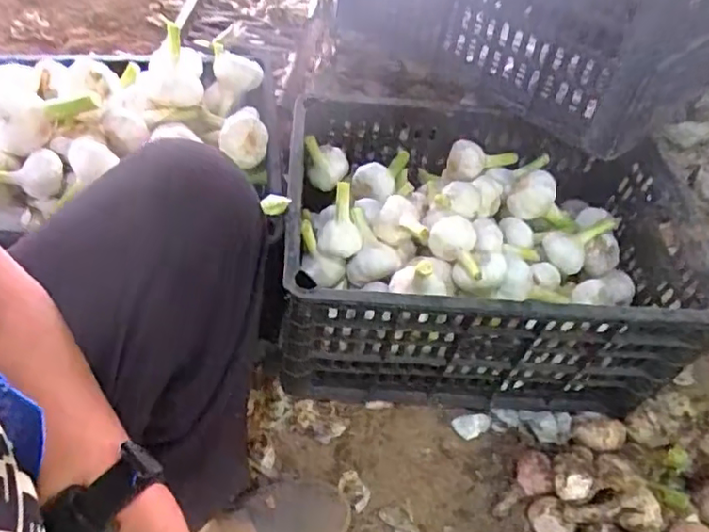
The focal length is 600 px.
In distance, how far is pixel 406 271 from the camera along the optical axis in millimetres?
608

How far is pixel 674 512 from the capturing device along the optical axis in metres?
0.641

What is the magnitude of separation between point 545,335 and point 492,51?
34.4cm

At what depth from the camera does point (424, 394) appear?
72.0 centimetres

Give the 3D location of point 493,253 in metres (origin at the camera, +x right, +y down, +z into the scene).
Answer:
(0.148, -0.013, 0.656)

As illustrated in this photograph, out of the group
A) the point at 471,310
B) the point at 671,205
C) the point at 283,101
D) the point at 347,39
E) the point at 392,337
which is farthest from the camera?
the point at 347,39

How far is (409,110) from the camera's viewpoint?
2.398 feet

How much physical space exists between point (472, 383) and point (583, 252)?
198 mm

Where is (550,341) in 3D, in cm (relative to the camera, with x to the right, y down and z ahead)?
(19.8, 7.6, 63.4)

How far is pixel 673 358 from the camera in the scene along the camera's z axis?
64.5 centimetres

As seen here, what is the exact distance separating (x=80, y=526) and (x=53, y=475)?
3.0cm

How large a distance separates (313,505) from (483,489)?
0.193 meters

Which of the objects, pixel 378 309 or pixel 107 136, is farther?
pixel 107 136

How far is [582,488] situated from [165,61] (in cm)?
66.2

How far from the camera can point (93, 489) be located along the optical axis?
0.309m

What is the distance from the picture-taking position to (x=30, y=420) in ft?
0.915

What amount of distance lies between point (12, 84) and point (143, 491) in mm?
492

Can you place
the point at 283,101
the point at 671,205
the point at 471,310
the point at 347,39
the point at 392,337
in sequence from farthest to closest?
1. the point at 347,39
2. the point at 283,101
3. the point at 671,205
4. the point at 392,337
5. the point at 471,310

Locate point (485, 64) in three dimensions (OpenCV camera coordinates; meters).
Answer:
(0.159, -0.247, 0.745)

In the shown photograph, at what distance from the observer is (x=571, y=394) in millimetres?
736

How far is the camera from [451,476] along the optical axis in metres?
0.691

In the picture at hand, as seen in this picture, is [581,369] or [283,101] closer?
[581,369]

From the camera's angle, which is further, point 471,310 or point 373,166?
point 373,166
